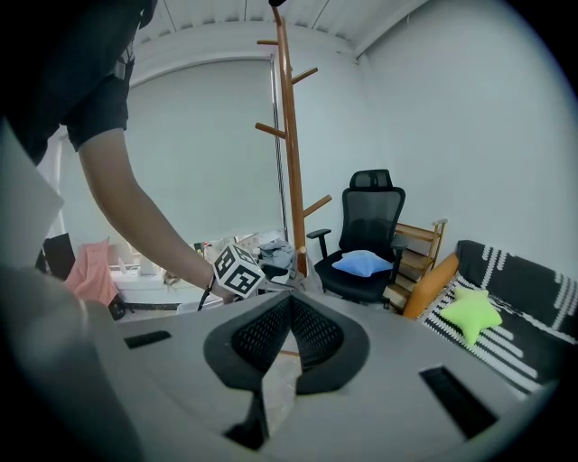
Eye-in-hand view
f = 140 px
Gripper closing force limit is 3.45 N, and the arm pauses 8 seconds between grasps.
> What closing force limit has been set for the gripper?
3.45 N
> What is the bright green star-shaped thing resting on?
It is resting on a black and white patterned cover on the seat at the right.
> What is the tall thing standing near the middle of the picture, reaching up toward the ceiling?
It is a wooden coat stand with pegs sticking out of it.
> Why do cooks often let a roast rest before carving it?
Resting helps the meat hold on to more of its juices when it is cut.
> The spot at <332, 110> is it farther from camera than the blue cushion at <358, 263>?
yep
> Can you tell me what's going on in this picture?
A person reaches in from the left wearing a black-and-white patterned cube near the wrist, in a white-walled room with furniture behind and dark gripper jaws in the foreground.
